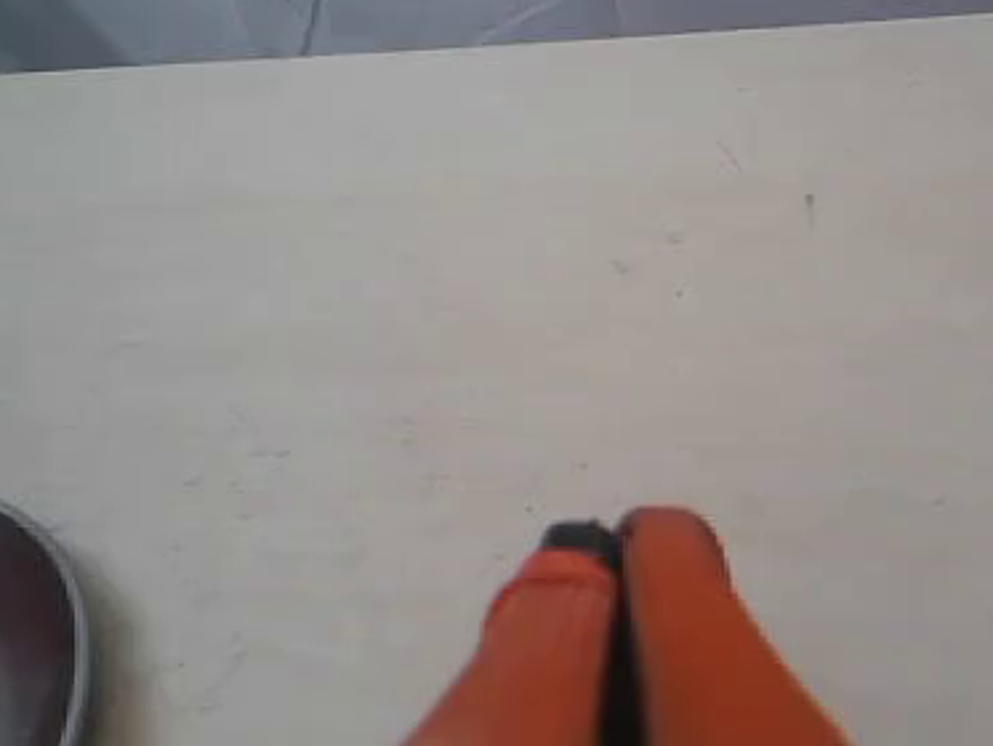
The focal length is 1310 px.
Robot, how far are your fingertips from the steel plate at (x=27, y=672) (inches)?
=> My estimate: 12.3 in.
